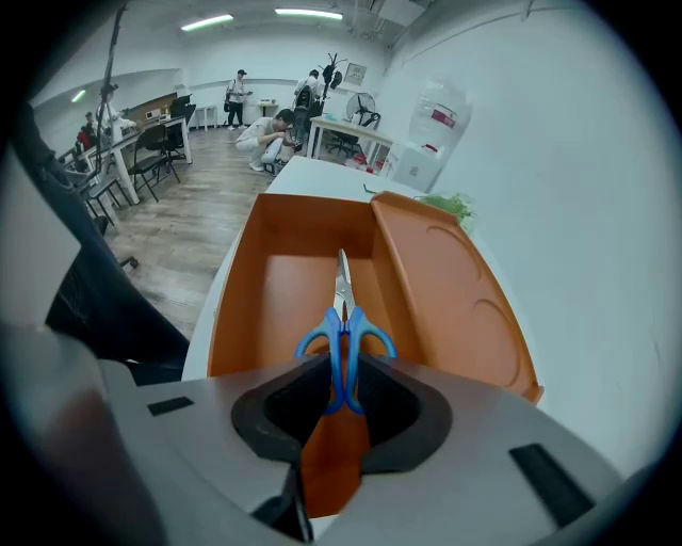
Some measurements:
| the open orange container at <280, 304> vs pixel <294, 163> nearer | the open orange container at <280, 304> |
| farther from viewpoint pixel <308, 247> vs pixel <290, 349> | pixel <308, 247> |
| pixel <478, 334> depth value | 4 inches |
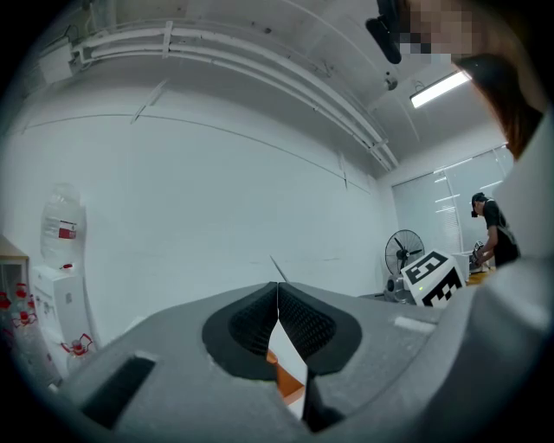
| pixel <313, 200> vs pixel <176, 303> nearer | pixel <176, 303> |
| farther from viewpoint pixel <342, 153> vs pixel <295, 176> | pixel <342, 153> |
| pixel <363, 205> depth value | 77 inches |
